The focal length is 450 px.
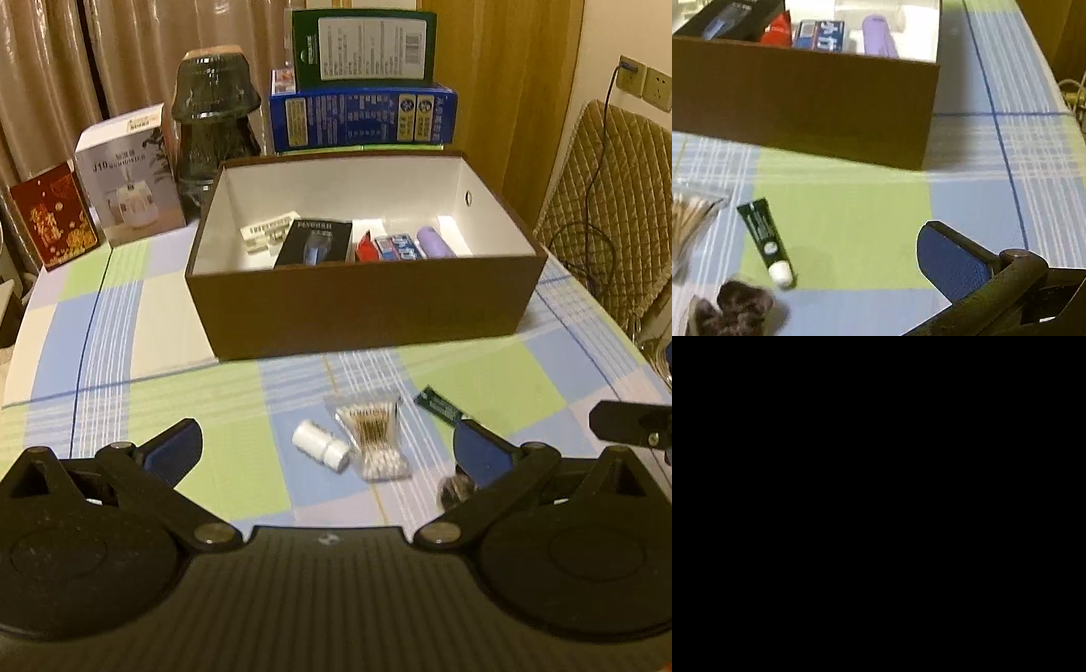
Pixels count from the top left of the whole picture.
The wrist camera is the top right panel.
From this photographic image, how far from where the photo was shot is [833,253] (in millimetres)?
340

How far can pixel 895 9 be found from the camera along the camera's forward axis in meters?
0.53

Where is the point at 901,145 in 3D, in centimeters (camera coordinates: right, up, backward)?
(1.8, 1.7, -36.7)

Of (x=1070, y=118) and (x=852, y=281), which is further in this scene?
(x=1070, y=118)

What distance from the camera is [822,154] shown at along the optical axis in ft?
1.29

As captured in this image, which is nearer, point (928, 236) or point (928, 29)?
point (928, 236)

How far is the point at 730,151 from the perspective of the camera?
15.56 inches

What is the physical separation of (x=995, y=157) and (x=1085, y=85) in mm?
627

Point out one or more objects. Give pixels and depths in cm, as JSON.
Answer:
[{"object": "brown box", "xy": [758, 102], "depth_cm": 35.2}]

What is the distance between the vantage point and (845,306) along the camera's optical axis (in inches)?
12.34

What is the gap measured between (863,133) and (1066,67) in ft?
2.70

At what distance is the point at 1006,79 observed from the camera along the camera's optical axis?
0.47 m

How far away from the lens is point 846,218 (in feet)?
1.18

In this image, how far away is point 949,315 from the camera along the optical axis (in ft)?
0.24

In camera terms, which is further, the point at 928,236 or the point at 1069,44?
the point at 1069,44

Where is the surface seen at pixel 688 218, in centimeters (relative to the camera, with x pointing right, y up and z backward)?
(-14.5, -4.2, -33.0)

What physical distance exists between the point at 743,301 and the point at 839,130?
6.11 inches

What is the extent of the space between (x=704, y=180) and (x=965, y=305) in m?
0.34
